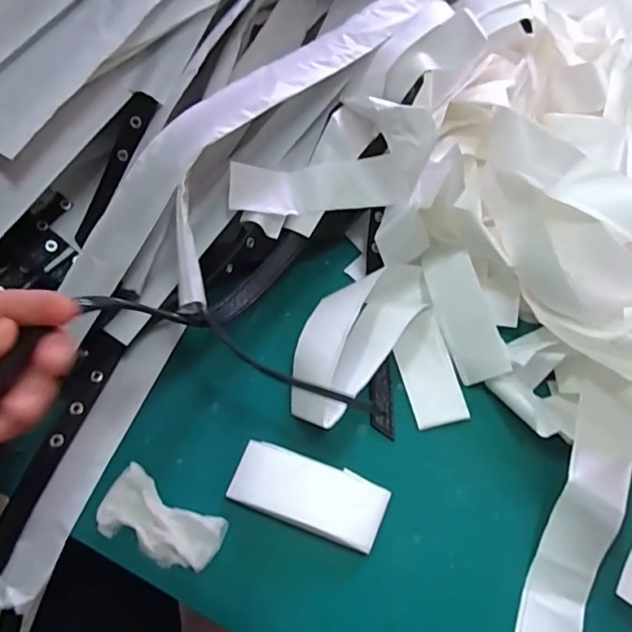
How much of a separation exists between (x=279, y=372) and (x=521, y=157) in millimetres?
274

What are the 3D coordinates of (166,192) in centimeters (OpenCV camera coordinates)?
(-11.7, -9.6, 40.4)

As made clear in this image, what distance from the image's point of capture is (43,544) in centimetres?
38.7

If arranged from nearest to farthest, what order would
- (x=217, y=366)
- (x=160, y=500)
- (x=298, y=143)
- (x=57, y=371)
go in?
(x=57, y=371) < (x=160, y=500) < (x=217, y=366) < (x=298, y=143)

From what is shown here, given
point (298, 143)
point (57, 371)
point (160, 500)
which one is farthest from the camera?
point (298, 143)

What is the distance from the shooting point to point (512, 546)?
1.315ft

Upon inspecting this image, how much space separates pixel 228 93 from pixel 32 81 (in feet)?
0.49

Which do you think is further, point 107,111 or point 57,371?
point 107,111

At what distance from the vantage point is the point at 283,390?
1.454ft

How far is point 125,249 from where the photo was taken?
0.40 m

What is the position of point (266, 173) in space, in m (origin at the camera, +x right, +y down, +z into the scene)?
(-0.045, -0.131, 0.473)

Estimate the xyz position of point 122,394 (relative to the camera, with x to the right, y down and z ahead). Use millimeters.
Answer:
(-164, 67, 438)

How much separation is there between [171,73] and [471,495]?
1.454 feet

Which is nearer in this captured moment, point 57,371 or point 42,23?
point 57,371

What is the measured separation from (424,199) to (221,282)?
0.19 metres

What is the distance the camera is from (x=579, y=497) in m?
0.40

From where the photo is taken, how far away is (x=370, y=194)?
48.2cm

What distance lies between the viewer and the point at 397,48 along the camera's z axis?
528 millimetres

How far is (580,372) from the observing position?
0.45m

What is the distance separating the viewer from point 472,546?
40.4 centimetres

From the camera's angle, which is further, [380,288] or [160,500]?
[380,288]

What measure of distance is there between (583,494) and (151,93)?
1.582ft

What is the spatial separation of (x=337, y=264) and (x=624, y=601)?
1.191 feet
